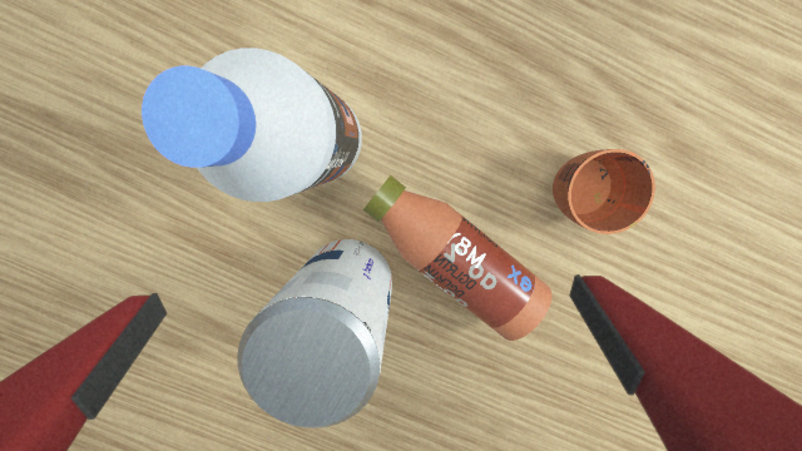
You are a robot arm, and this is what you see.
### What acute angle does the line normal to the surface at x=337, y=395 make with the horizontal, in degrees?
90

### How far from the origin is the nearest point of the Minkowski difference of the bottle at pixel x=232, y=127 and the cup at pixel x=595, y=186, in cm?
13

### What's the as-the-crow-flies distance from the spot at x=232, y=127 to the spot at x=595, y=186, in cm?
24

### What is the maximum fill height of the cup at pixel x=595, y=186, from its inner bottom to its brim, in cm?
4

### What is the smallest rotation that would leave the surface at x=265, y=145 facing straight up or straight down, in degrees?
58

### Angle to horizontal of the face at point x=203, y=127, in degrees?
0

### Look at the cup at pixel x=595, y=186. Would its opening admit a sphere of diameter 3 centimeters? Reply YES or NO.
YES.

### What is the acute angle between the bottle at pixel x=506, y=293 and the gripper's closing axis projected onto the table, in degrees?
41

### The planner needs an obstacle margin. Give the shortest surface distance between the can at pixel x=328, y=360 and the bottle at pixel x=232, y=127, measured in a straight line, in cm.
4

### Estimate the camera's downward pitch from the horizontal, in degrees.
79

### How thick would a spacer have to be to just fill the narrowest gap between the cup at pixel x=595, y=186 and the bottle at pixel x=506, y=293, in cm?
4

